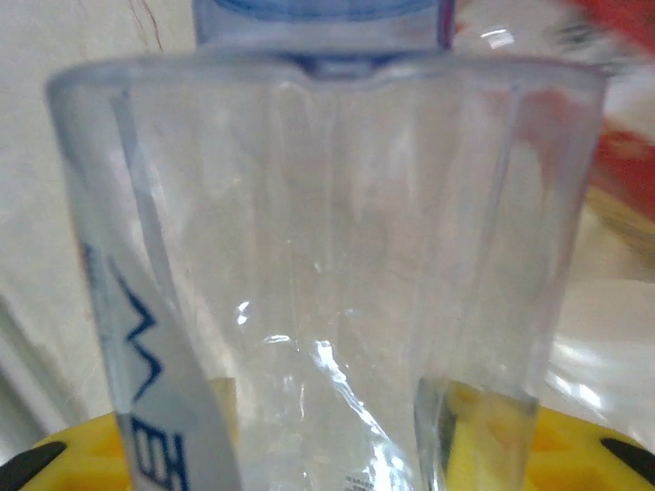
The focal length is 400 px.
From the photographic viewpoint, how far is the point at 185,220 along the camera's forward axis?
0.133m

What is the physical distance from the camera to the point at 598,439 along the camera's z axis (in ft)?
0.203

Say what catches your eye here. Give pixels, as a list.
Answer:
- clear bottle (328,256)
- white label strip (154,409)
- blue cap (321,21)

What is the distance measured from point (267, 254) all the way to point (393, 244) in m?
0.044

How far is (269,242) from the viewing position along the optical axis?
0.443ft

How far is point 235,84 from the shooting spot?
0.121 meters

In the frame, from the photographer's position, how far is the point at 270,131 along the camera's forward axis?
128 mm

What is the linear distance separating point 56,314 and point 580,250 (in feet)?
0.592

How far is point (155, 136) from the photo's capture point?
125 mm

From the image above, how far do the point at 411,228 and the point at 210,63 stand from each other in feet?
0.275

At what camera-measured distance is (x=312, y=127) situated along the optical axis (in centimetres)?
12.6

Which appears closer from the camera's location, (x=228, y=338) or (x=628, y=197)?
(x=628, y=197)

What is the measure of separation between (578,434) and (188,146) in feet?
0.401

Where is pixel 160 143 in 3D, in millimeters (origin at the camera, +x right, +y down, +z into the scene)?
(-51, -33, 127)

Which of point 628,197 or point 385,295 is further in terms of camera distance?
point 385,295

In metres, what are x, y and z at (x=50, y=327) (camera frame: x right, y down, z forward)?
(-0.093, 0.028, 0.136)

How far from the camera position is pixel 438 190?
13.3 centimetres

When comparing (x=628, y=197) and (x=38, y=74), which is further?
(x=38, y=74)
